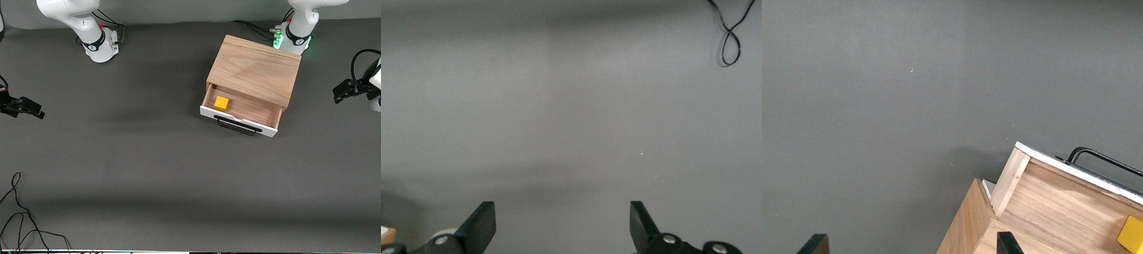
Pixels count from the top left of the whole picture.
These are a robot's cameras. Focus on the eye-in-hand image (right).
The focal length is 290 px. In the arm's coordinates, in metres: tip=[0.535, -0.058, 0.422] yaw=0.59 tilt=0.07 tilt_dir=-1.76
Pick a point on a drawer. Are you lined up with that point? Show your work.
Drawer: pixel (1078, 200)
Spot straight below the gripper: (938, 143)
Error right in the picture ≈ 0.233 m
Error up in the picture ≈ -0.079 m
Picture right, in the arm's axes = (cos(yaw), sin(yaw)) = (cos(0.59), sin(0.59)) = (0.831, 0.556)
Picture up, in the arm's axes = (-sin(yaw), cos(yaw)) = (-0.556, 0.831)
Move = error right × picture right + error up × picture up = 0.233 × (0.831, 0.556) + (-0.079) × (-0.556, 0.831) = (0.238, 0.064) m
New position = tip + move = (0.535, -0.058) + (0.238, 0.064) = (0.773, 0.006) m
Length of the move = √(0.238² + 0.064²) = 0.246 m
Lined up (within 0.02 m)? 0.246 ≥ 0.02, so no
